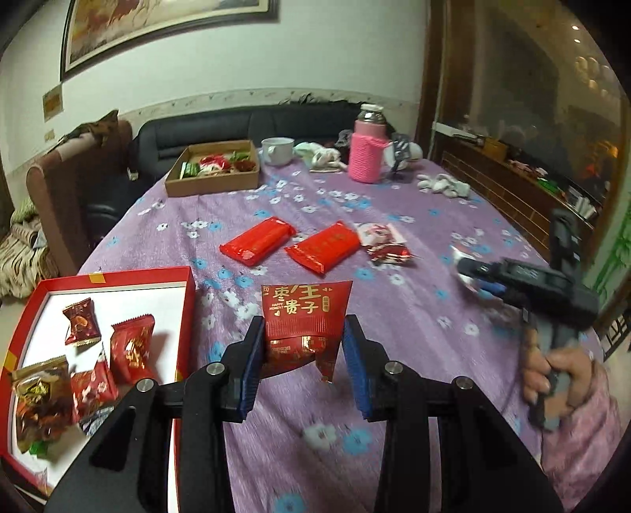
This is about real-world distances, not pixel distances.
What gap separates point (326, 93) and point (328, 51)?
0.35 metres

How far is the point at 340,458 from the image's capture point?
132 millimetres

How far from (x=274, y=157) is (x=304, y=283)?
413mm

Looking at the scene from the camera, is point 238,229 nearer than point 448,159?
Yes

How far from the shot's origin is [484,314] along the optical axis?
238 millimetres

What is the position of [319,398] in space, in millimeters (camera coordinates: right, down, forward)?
(12, 112, 174)

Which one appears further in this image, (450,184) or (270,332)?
(450,184)

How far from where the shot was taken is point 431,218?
42.8 centimetres

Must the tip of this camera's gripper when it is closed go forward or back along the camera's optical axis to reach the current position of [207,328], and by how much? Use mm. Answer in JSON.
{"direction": "forward", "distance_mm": 84}

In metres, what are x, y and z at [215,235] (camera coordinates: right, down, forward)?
(-0.131, -0.035, 0.346)

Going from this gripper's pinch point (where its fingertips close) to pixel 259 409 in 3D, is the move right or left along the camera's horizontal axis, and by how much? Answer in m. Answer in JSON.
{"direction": "left", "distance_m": 0.034}

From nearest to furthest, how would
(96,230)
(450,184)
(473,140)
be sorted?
1. (450,184)
2. (96,230)
3. (473,140)

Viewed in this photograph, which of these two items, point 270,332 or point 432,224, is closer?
point 270,332

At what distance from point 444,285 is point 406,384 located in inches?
10.45

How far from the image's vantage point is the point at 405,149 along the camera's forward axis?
0.55 metres

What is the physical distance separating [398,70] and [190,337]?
2156 mm

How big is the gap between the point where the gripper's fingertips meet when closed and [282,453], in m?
0.10

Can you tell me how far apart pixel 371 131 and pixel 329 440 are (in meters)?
0.53

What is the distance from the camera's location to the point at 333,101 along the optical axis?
152.9cm

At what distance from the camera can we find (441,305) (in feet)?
0.84

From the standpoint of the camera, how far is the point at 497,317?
0.23m

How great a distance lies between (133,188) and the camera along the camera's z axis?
3.699ft

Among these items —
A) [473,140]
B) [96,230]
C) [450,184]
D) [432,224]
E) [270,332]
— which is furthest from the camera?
[473,140]

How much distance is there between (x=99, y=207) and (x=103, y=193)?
5.92 inches

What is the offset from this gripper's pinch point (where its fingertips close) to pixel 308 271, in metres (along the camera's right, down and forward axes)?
(0.005, -0.020, 0.165)

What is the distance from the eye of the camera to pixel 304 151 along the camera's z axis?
63.6 centimetres

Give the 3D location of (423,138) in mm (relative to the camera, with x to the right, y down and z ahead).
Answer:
(886, -891, 1490)
